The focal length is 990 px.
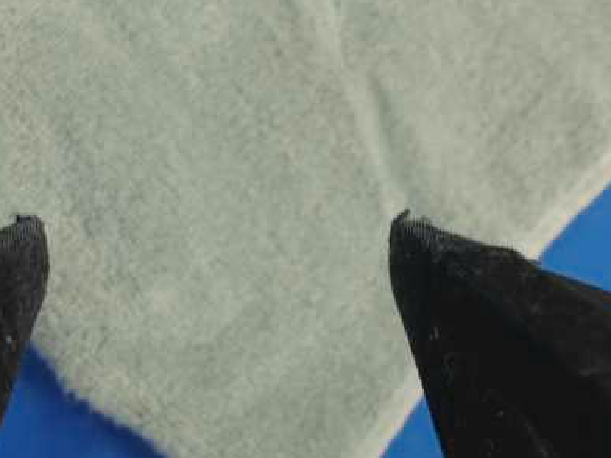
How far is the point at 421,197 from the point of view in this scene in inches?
11.83

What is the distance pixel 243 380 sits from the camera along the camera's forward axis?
273mm

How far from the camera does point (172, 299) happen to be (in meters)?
0.267

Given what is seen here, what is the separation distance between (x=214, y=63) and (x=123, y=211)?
0.165ft

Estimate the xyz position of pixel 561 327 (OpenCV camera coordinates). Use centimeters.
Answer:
(2.8, 1.1, 11.1)

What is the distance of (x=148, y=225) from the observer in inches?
10.50

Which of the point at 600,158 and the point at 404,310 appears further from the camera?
the point at 600,158

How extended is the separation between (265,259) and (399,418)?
0.198ft

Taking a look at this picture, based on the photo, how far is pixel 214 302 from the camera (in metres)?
0.272

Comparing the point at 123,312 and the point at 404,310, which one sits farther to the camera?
the point at 123,312

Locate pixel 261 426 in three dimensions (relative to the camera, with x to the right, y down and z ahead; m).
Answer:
(-0.012, 0.054, 0.273)

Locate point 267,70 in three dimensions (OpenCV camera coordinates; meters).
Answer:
(-0.011, -0.045, 0.285)

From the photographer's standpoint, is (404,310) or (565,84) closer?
(404,310)

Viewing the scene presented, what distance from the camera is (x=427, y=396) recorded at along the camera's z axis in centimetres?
14.8

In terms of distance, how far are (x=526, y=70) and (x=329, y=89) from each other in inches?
2.69

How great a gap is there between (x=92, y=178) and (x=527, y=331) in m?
0.174

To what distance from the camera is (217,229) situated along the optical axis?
274 millimetres

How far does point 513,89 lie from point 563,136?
2.2 cm

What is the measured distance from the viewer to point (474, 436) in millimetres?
135

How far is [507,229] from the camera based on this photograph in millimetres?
310

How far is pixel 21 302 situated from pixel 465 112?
191mm
